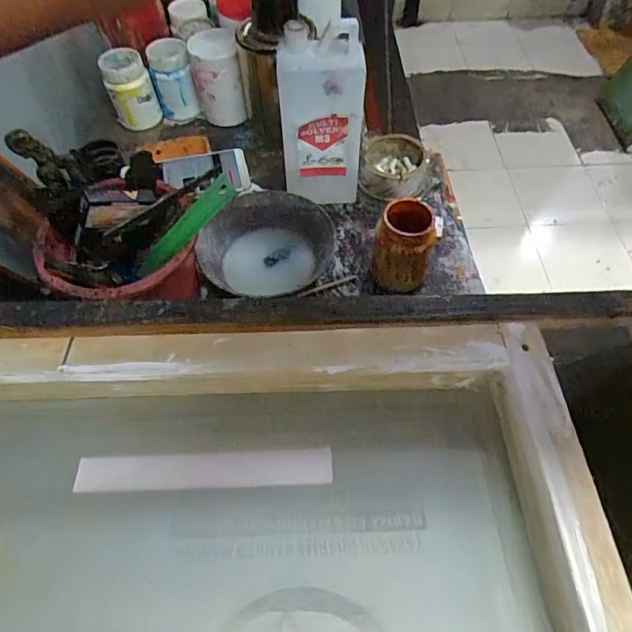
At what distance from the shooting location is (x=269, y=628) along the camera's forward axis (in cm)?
25.8

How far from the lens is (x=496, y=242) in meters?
1.726

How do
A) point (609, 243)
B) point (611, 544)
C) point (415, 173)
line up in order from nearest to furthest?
point (611, 544)
point (415, 173)
point (609, 243)

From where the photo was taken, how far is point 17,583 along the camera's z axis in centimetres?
26.9

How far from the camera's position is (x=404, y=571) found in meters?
0.279

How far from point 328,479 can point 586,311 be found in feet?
0.830

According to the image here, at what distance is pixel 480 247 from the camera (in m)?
1.714

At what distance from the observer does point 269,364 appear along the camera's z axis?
1.008ft

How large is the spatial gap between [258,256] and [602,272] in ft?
5.150

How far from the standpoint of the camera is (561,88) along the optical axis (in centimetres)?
209.4

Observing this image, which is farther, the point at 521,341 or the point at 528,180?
the point at 528,180

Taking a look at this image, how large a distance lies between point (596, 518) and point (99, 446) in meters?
0.308

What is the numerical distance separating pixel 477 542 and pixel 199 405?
202mm

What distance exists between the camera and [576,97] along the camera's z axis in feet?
6.815

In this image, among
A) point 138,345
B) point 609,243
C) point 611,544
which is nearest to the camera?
point 611,544

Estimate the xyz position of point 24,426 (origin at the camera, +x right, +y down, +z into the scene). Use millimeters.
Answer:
(-196, 75, 314)

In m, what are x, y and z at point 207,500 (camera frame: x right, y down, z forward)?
(-0.069, 0.117, 0.296)

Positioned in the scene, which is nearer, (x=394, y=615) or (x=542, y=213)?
(x=394, y=615)

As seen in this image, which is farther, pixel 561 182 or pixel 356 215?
pixel 561 182

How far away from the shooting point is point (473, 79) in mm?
2243

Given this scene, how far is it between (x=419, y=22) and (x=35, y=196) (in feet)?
7.881

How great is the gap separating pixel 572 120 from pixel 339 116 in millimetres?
1931

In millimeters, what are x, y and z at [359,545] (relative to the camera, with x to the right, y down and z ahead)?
(26, 139, 283)
